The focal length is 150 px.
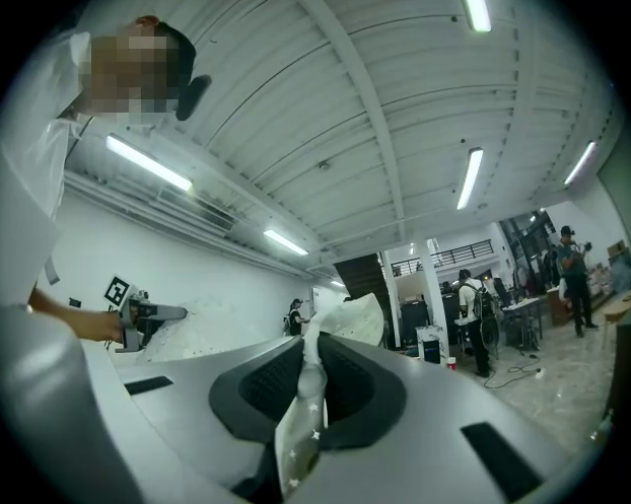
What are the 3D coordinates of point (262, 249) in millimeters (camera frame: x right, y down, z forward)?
(-1315, -54, 3680)

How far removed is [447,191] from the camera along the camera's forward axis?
2.04 metres

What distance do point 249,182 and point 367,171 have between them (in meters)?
1.58

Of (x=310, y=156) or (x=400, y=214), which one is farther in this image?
(x=400, y=214)

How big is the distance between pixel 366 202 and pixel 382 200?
27.3 centimetres

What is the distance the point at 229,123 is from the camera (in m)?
1.17

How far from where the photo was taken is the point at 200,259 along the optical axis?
2521 millimetres

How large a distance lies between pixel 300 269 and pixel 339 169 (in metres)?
3.31

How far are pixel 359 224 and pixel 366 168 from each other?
1.34 m

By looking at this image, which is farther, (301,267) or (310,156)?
(301,267)

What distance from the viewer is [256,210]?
243.6 centimetres

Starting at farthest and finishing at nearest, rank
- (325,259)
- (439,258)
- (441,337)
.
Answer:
(439,258) → (325,259) → (441,337)

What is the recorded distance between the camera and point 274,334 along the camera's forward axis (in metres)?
3.55

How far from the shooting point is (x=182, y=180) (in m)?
1.32

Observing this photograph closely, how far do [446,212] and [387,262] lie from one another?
72.31 inches

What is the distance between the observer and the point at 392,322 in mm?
3164

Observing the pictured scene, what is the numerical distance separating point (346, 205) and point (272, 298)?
2.92 metres

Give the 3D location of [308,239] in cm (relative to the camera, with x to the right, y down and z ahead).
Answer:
(-13.2, -24.4, 307.1)

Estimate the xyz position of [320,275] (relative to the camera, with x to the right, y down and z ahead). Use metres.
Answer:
(0.150, 0.763, 4.964)

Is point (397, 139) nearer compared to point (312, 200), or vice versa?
point (397, 139)

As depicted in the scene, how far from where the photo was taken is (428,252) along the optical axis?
114.57 inches

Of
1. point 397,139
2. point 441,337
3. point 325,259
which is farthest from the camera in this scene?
point 325,259

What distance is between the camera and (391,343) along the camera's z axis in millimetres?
2898
